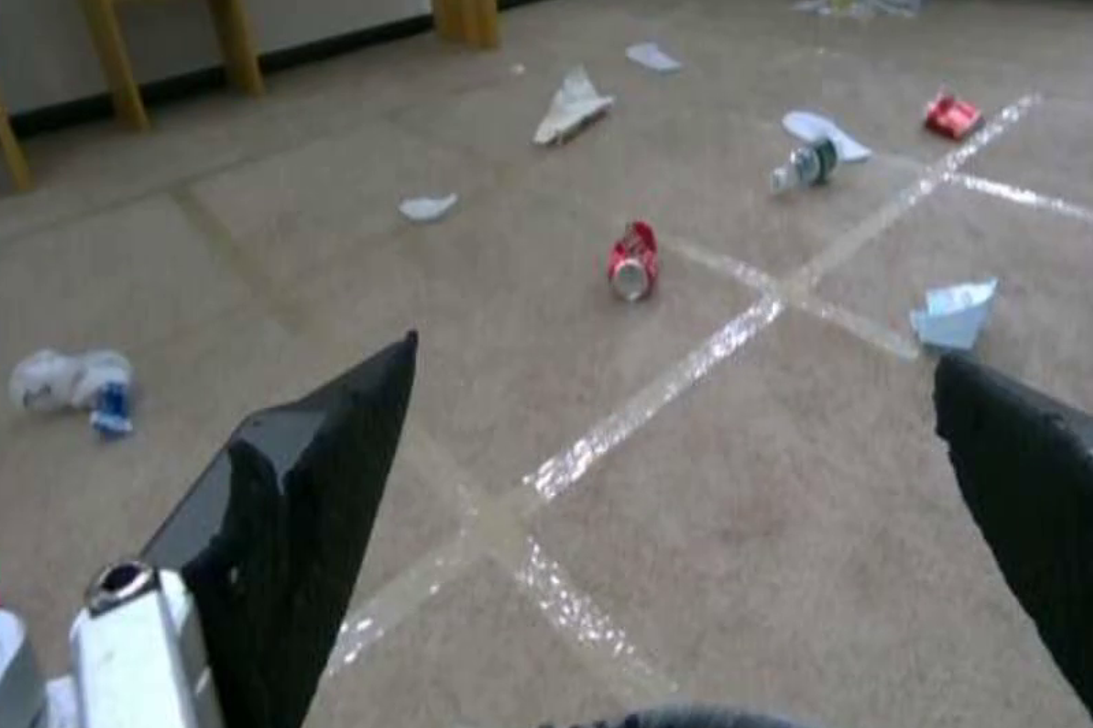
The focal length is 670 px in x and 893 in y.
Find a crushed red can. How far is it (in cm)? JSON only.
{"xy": [632, 267], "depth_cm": 100.8}
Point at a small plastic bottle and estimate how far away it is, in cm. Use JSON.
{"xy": [810, 164], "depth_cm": 128.8}
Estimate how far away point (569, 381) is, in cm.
88.8
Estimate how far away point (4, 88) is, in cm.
179.3
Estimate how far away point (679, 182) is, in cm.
136.2
